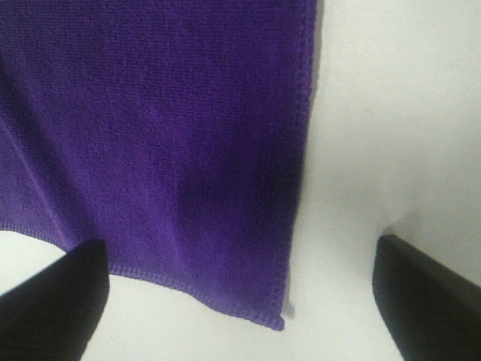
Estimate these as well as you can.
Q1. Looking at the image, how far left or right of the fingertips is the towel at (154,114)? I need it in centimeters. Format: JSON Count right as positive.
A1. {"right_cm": -3.2}

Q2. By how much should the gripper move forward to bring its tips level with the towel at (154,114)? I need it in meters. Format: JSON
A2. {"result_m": 0.042}

